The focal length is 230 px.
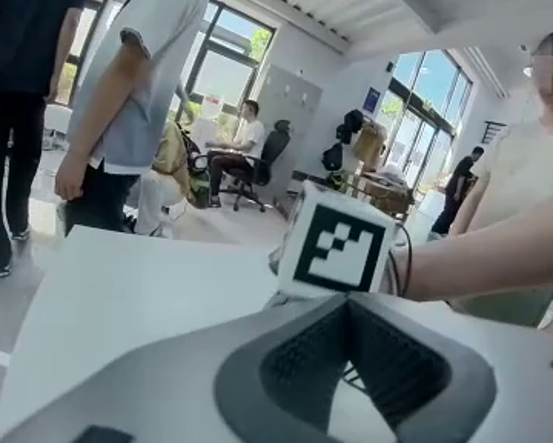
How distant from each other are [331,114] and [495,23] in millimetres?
2813

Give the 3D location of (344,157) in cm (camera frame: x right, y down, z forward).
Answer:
(117.8, -112.1, 385.4)

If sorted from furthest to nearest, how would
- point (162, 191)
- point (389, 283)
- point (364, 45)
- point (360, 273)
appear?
point (364, 45) > point (162, 191) > point (389, 283) > point (360, 273)

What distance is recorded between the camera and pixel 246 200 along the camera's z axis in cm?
312.2

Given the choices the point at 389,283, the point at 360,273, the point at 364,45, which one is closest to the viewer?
the point at 360,273

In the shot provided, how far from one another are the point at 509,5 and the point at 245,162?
10.385 ft

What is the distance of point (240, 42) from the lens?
3.036 m

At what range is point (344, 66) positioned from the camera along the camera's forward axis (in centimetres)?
328.7

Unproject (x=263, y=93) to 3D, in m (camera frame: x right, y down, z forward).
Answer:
(-0.246, -1.687, 2.859)

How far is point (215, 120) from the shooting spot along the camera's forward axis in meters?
2.990

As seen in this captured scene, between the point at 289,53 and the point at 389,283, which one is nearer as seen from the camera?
the point at 389,283

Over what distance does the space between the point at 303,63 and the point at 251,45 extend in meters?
0.890

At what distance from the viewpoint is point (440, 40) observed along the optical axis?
159.2 centimetres

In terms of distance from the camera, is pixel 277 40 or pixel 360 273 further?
pixel 277 40

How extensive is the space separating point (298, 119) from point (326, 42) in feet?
4.787

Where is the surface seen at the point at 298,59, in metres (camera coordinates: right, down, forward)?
(0.223, -2.523, 3.109)

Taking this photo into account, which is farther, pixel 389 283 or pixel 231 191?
pixel 231 191

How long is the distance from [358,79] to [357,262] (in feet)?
14.318

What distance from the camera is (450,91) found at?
3767mm

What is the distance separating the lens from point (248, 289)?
0.443 metres

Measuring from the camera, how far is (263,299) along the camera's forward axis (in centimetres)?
43.3

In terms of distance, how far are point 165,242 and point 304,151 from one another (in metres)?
3.579

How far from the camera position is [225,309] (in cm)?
38.4
